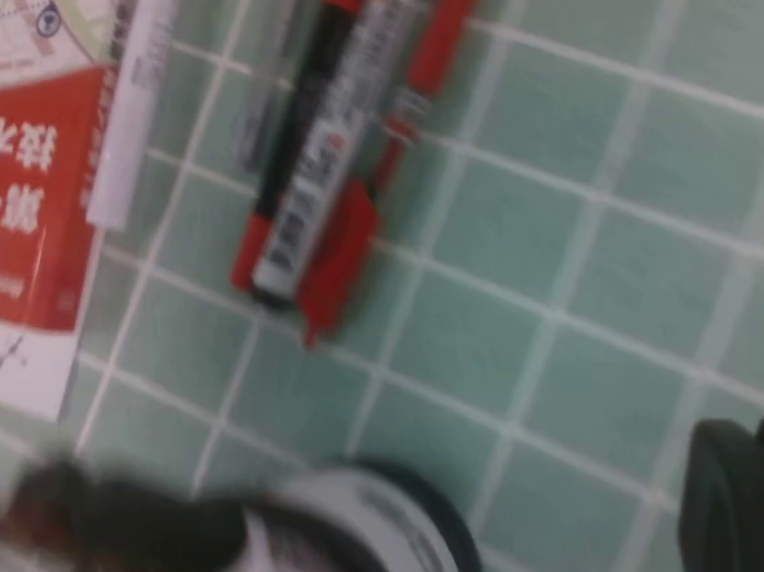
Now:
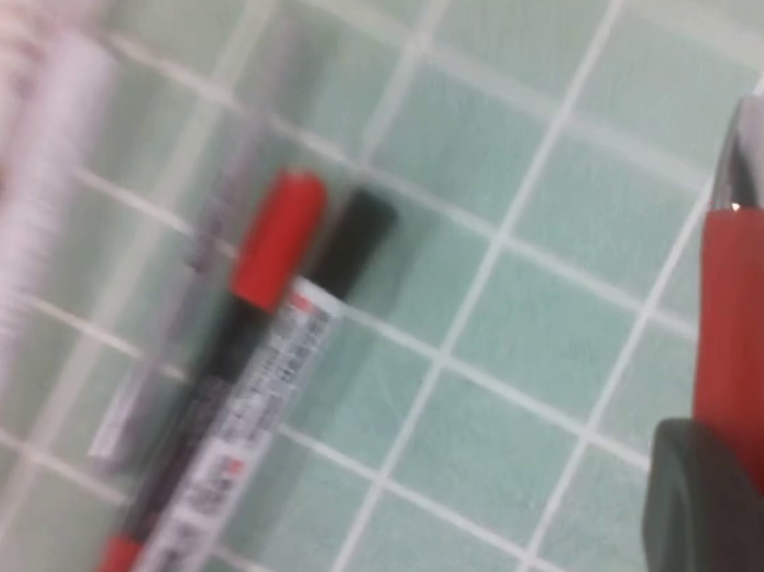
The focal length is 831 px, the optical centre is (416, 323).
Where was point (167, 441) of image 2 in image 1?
[284, 137]
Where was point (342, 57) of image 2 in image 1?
out of view
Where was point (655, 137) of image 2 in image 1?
out of view
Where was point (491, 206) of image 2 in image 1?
out of view
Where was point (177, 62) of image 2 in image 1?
out of view
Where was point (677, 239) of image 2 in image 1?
out of view
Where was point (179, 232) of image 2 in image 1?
out of view
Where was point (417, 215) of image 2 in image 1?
out of view
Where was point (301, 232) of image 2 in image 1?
out of view
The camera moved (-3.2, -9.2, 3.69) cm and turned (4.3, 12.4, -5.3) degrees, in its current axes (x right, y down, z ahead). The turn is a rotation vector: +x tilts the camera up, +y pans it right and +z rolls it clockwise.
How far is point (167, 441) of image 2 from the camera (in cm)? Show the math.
In image 1: (284, 137)
Lens distortion: small
Corrected for the turn = (284, 137) rotated by (-4.3, -12.4, 5.3) degrees = (110, 172)
Disparity in y = 172 - 441 = -269 px
Pixels from centre = 172 - 323 = -151 px
Depth = (focal length * move down - pixels from centre * move ahead) / disparity = (831 * (-9.2) - (-151) * 3.69) / (-269) = (-7645.2 - (-557.19)) / (-269) = -7088.01 / (-269) = 26.3 cm
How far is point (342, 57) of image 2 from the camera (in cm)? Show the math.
In image 1: out of view, so can't triangulate
Depth by eye ~ 27.9 cm
